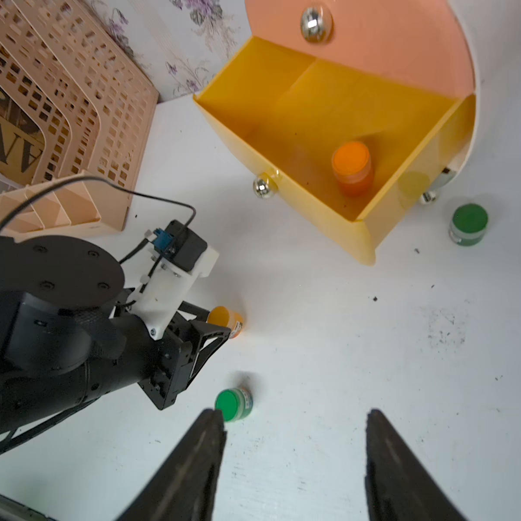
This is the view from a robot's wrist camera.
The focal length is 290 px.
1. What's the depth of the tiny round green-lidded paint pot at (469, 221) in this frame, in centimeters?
About 29.5 cm.
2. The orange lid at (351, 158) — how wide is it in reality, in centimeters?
That'd be about 3.2 cm.
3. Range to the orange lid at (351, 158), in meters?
Somewhere near 0.251 m.
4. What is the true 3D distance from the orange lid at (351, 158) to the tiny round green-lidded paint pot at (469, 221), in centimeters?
That's roughly 14.4 cm.
